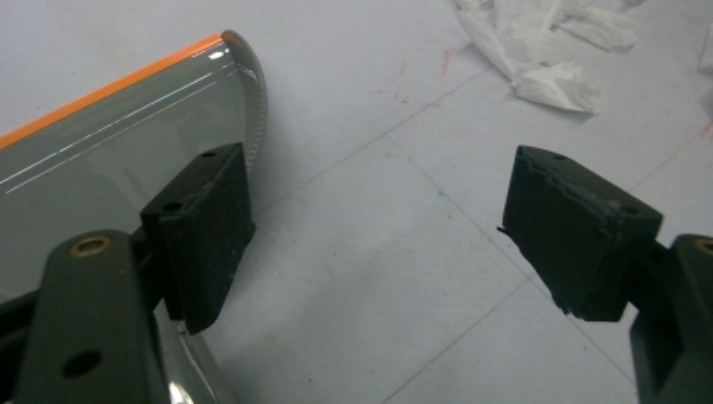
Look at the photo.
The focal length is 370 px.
<question>From the camera, how far is pixel (375, 197) in centimeters? Just the number.</question>
<answer>16.7</answer>
<question>How far from the camera would you say pixel (369, 105) is in centimeters? Just the number.</question>
<answer>19.3</answer>
<question>Pixel (103, 194) — depth in centimeters? Just the number.</question>
<answer>17.8</answer>
